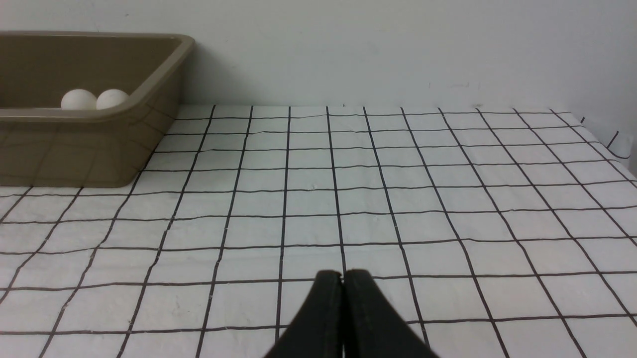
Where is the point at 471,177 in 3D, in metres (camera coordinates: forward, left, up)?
(0.453, -0.143, 0.010)

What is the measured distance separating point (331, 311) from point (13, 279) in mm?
336

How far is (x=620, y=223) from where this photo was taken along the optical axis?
39.0 centimetres

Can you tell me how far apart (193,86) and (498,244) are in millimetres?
419

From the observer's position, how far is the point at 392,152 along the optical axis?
49.4 centimetres

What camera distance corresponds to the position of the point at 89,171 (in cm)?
41.9

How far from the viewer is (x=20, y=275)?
1.101ft

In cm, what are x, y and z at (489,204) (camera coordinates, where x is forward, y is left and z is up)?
(41.3, -14.7, -1.6)

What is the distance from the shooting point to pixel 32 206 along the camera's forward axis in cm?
40.9

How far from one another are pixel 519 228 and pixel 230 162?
0.288 meters

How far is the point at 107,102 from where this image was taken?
51.8cm

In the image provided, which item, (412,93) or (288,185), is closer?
(288,185)

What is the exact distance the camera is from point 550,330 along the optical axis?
297 mm

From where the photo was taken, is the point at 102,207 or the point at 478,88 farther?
the point at 478,88

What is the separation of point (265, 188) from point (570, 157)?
32.5 centimetres

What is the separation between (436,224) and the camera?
0.388 metres

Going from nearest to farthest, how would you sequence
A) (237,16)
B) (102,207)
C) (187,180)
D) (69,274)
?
(69,274)
(102,207)
(187,180)
(237,16)

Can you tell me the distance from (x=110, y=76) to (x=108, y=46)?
0.121 ft

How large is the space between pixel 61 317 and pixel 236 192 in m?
0.176

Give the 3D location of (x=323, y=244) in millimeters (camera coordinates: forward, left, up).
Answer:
(366, 4, -47)

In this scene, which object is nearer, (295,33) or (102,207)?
(102,207)

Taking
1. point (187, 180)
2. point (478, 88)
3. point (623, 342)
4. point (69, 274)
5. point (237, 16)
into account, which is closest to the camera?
point (623, 342)

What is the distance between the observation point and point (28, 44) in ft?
1.757
